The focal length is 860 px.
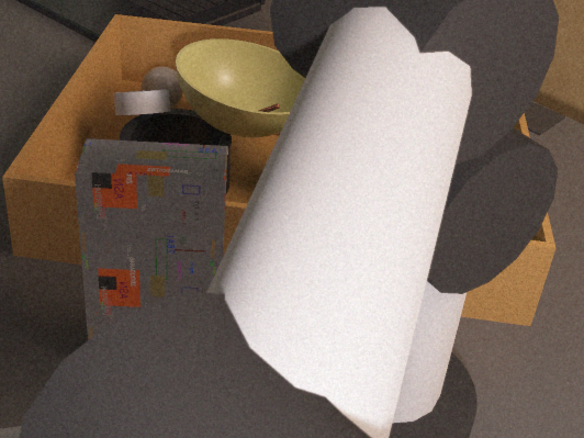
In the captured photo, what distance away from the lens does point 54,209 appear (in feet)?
2.078

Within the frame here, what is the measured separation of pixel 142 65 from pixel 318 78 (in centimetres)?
59.7

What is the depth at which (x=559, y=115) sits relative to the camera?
908 millimetres

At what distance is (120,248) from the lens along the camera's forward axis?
519 mm

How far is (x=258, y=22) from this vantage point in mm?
1046

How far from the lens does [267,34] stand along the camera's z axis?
33.44 inches

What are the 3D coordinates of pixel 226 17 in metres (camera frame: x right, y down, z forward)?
(-0.079, -0.246, 1.028)

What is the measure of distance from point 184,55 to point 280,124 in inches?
4.44

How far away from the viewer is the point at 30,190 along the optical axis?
24.61 inches

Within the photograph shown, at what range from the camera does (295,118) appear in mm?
312

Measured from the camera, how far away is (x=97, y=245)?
0.517 metres

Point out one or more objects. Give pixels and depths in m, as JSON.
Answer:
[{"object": "box", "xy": [147, 223], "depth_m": 0.507}, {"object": "bowl", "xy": [238, 86], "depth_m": 0.787}]

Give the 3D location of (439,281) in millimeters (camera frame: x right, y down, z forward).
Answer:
(72, 30, 423)

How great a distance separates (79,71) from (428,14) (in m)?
0.498

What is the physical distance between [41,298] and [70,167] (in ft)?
0.554
